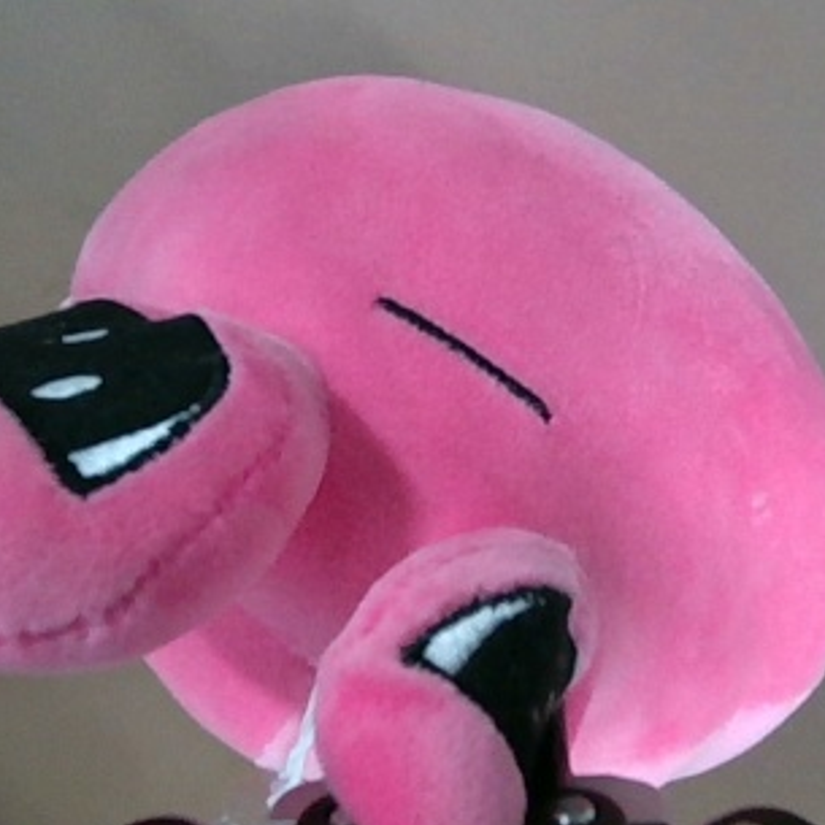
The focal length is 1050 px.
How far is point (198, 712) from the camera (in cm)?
18.0
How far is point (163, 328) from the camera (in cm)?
14.6
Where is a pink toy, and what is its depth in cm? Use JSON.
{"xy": [412, 426], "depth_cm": 15.4}
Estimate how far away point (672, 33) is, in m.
0.51
